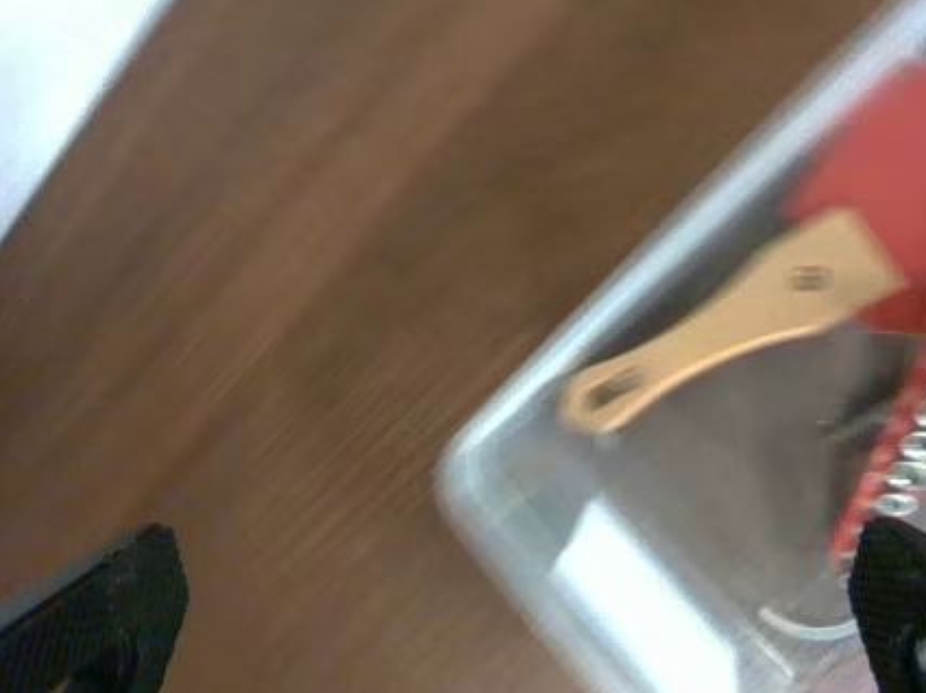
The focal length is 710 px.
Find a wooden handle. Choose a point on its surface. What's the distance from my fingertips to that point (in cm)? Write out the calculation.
Where the fingertips would meet: pixel (514, 559), depth ≈ 9.5 cm
Wooden handle: pixel (822, 271), depth ≈ 25.1 cm
Forward = object depth - fingertip depth = 25.1 - 9.5 = 15.6 cm
Right of the fingertips ≈ 10.8 cm
Down from the fingertips ≈ -4.7 cm
Total distance = √(forward² + right² + down²) = √(15.6² + 10.8² + (-4.7)²) = 19.5 cm
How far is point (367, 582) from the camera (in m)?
0.334
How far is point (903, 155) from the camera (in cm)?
24.8
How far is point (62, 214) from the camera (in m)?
0.356
